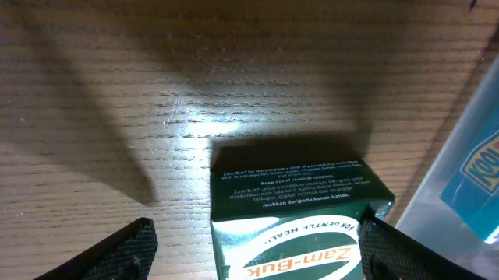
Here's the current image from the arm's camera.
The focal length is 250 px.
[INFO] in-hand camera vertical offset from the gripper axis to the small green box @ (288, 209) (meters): up: 0.017
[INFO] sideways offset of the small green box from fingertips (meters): right: 0.013
